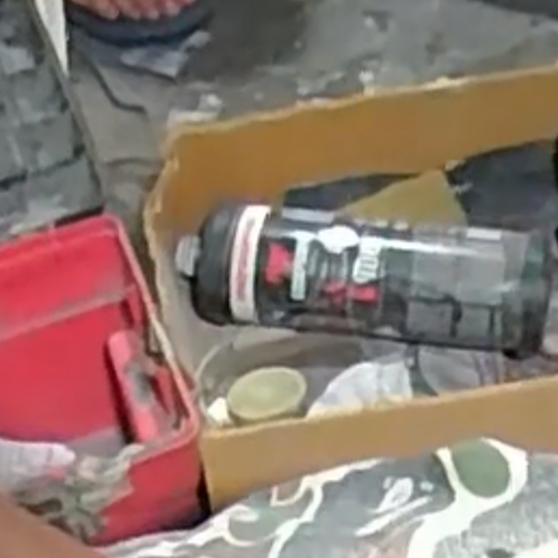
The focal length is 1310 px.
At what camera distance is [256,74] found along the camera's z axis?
1.164m

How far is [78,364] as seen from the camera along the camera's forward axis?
0.865m

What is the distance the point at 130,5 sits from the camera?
1.256 m

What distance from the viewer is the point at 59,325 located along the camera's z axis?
2.800ft

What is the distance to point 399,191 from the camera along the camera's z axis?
3.083 ft

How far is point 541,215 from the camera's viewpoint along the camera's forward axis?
0.946m

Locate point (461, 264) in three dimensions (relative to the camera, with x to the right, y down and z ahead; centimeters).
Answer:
(12.0, -0.9, 85.3)

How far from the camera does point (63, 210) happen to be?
0.867 m

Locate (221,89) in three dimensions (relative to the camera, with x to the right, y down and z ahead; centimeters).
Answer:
(-5.0, -16.7, 116.9)

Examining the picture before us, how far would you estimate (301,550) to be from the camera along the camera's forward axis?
0.358m

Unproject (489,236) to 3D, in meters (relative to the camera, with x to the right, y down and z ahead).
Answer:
(0.140, -0.028, 0.862)

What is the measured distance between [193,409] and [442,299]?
0.687 ft

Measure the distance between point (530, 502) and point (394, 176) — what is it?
0.606m

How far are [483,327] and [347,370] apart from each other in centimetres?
9.4

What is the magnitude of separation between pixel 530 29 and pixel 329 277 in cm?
45.3

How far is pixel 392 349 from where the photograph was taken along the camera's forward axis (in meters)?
0.899

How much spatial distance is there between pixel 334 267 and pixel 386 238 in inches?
1.59

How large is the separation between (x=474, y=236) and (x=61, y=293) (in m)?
0.268
